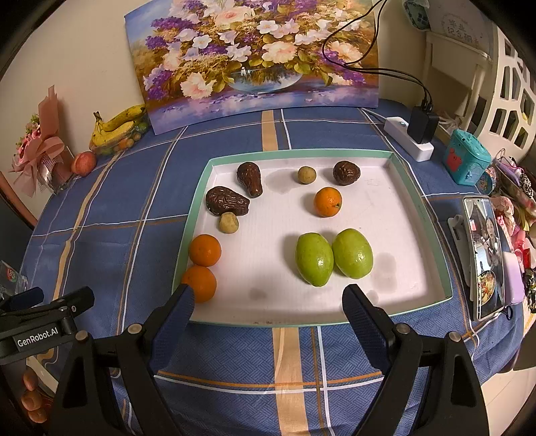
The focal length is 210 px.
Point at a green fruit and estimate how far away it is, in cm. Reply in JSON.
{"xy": [313, 250], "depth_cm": 18.3}
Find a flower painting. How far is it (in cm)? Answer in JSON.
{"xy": [207, 59], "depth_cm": 32.3}
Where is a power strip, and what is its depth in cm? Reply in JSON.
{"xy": [395, 126], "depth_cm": 30.6}
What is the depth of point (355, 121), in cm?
36.1
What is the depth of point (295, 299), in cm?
19.4
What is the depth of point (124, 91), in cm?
38.2
